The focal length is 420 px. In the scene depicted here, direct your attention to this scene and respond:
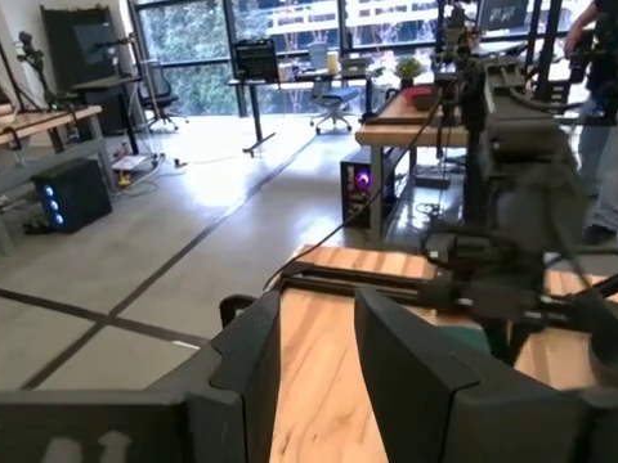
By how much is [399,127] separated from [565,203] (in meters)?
1.851

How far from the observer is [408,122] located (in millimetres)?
2169

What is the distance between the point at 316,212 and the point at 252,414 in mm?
3257

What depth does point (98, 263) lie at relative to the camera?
285.2 centimetres

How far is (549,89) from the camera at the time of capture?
85.15 inches

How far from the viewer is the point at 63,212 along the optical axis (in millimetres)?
3290

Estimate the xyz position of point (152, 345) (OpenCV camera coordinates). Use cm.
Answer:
(-78.9, 57.4, 203.3)

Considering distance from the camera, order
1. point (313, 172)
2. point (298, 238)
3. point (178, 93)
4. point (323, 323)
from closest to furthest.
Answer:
point (323, 323), point (298, 238), point (313, 172), point (178, 93)

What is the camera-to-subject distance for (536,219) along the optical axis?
37.6cm

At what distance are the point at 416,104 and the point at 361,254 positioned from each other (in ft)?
5.422

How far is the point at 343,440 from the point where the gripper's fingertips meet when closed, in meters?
0.551

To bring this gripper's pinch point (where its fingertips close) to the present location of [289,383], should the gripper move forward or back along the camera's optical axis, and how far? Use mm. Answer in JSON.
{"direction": "forward", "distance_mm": 573}

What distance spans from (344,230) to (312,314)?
207.1 centimetres

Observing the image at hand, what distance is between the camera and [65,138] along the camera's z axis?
3.712m

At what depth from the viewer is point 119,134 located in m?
4.892

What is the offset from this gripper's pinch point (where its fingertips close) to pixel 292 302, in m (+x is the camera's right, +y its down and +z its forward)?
(-0.037, 0.131, 0.774)

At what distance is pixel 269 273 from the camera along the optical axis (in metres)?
2.560

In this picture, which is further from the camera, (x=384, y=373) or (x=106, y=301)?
(x=106, y=301)

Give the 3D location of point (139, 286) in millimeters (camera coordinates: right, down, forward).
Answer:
(-1068, 345, 2545)

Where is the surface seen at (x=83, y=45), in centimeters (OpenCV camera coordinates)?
(-227.7, -187.6, 402.1)

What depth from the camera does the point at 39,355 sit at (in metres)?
2.003

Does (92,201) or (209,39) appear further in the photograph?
(209,39)

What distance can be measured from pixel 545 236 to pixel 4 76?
445.6 centimetres

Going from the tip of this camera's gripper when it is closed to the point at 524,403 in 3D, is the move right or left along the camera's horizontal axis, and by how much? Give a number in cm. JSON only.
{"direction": "right", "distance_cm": 2.1}

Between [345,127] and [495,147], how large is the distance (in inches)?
209.37

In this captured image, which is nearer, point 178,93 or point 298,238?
point 298,238

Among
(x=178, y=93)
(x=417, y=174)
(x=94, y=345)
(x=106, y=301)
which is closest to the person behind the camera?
(x=94, y=345)
